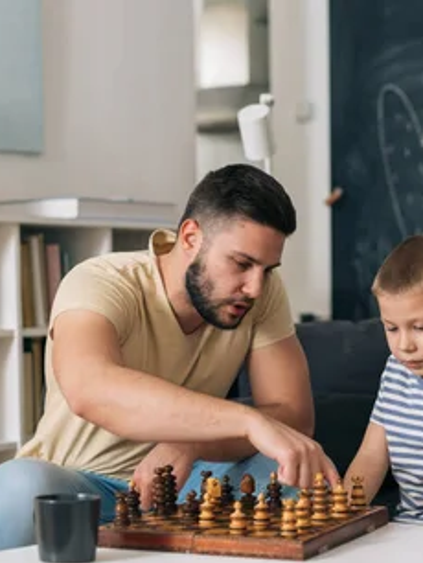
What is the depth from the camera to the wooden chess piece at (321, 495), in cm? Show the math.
Opposite edges: (319, 473), (320, 523)
Actual size parallel to the image plane ≈ 6.5 cm
Size in the image = √((320 − 319)² + (523 − 473)²) = 50 px
Focal length ≈ 1420 px
Distance = focal length × actual size ÷ size in the image = 1420 × 6.5 ÷ 50 = 184.6 cm
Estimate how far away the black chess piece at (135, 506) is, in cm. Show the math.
Opposite edges: (132, 486), (136, 521)
Actual size parallel to the image plane ≈ 4.8 cm
Size in the image = √((136 − 132)² + (521 − 486)²) = 35 px
Distance = focal length × actual size ÷ size in the image = 1420 × 4.8 ÷ 35 = 194.7 cm
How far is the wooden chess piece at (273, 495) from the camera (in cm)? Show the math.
Opposite edges: (272, 472), (275, 514)
Actual size parallel to the image plane ≈ 5.7 cm
Size in the image = √((275 − 272)² + (514 − 472)²) = 42 px
Distance = focal length × actual size ÷ size in the image = 1420 × 5.7 ÷ 42 = 192.7 cm
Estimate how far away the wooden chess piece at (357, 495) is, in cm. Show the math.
Opposite edges: (354, 477), (358, 510)
Actual size parallel to the image plane ≈ 4.6 cm
Size in the image = √((358 − 354)² + (510 − 477)²) = 33 px
Distance = focal length × actual size ÷ size in the image = 1420 × 4.6 ÷ 33 = 197.9 cm
